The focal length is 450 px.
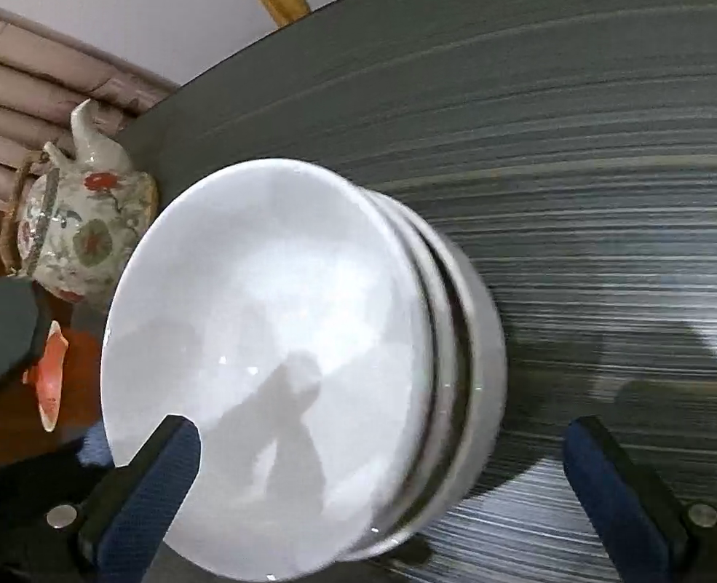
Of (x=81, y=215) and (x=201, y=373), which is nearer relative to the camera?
(x=201, y=373)

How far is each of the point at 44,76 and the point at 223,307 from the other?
2.864 ft

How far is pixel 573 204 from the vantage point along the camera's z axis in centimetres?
15.3

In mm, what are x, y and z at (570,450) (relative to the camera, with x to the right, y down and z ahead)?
(53, 40, 99)

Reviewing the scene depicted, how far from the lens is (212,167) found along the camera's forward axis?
0.320m

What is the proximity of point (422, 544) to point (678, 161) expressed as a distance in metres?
0.181

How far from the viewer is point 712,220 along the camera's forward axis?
0.389 feet

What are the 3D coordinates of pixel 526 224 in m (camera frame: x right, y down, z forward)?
(0.065, -0.026, 0.164)

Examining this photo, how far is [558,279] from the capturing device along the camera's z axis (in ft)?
0.501

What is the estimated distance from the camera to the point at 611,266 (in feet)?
0.462

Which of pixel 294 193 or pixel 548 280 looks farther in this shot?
pixel 548 280

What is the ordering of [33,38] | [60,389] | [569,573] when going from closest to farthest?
1. [569,573]
2. [60,389]
3. [33,38]

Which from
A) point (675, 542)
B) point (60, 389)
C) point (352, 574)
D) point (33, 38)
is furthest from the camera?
point (33, 38)

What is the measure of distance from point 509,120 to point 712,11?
0.115 meters

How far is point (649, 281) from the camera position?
0.431 ft

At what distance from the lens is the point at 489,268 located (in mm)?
171

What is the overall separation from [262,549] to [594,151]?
0.586 ft

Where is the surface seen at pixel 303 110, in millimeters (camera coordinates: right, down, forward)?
(-35, -113, 265)

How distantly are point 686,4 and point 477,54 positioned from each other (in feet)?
0.354

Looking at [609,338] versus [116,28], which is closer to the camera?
[609,338]

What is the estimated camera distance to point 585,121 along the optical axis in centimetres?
15.4

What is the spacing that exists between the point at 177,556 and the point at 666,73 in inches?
16.14

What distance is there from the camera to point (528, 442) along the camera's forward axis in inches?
5.84
